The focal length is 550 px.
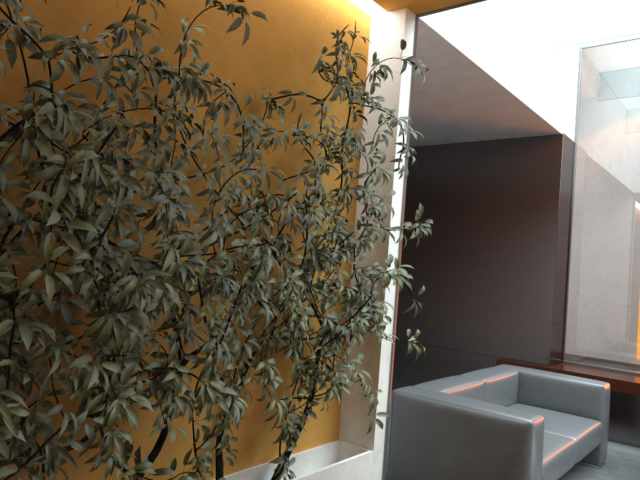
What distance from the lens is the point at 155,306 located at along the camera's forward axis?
1.71 meters

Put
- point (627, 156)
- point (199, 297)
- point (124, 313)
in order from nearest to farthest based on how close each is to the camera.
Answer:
point (124, 313) → point (199, 297) → point (627, 156)

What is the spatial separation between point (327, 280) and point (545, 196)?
3850mm

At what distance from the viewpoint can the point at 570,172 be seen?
603 centimetres

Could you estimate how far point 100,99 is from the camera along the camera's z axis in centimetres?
209

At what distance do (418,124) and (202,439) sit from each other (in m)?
4.25

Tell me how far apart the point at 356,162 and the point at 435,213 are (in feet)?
11.2

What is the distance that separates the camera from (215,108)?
6.86 ft

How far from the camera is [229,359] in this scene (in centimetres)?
226

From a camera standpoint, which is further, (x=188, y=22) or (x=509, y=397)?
(x=509, y=397)

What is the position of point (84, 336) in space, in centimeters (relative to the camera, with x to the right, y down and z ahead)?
(-65, 27, 154)

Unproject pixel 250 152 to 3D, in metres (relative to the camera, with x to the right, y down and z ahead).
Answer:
(-0.25, -0.32, 2.01)

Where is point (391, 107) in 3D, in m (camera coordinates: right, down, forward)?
(0.43, -0.79, 3.30)

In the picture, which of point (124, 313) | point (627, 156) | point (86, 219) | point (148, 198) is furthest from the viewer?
point (627, 156)

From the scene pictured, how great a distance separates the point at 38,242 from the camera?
5.48 ft

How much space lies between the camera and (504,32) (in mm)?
4481

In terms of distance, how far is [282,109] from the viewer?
265cm

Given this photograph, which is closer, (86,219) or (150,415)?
(86,219)

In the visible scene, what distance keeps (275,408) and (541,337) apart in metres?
3.78

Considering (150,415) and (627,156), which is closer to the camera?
(150,415)

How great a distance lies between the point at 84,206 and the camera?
1.72 metres

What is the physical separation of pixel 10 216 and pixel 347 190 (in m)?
1.79

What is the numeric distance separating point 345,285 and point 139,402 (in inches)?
72.7
